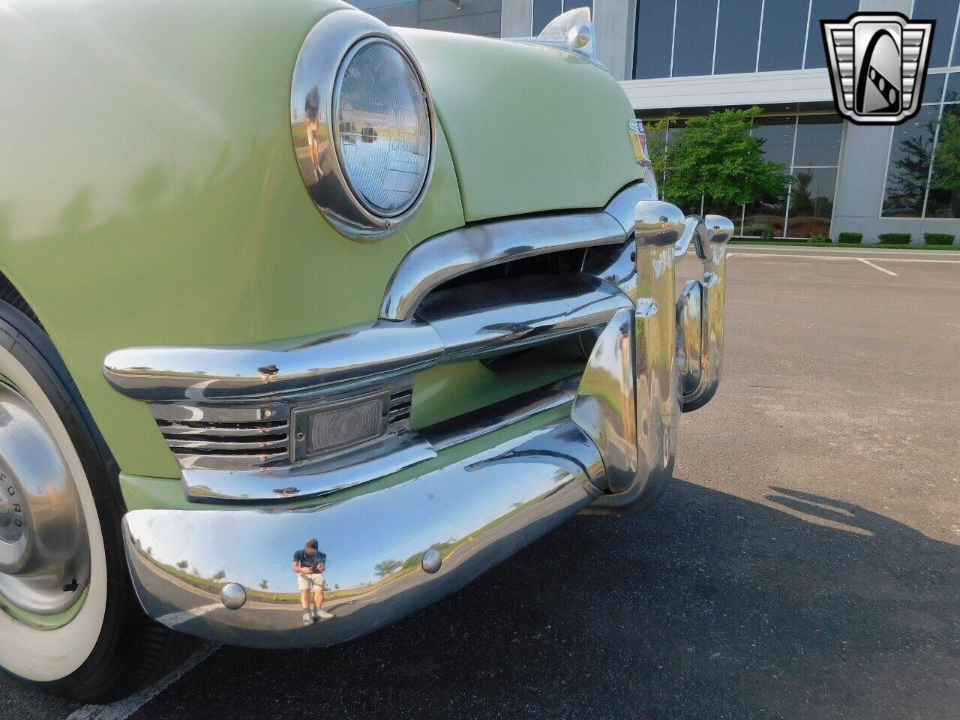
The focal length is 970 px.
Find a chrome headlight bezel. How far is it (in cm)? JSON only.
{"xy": [326, 130], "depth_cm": 91.6}
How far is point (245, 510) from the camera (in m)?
0.91
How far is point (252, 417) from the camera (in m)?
0.92
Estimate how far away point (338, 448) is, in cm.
99.0
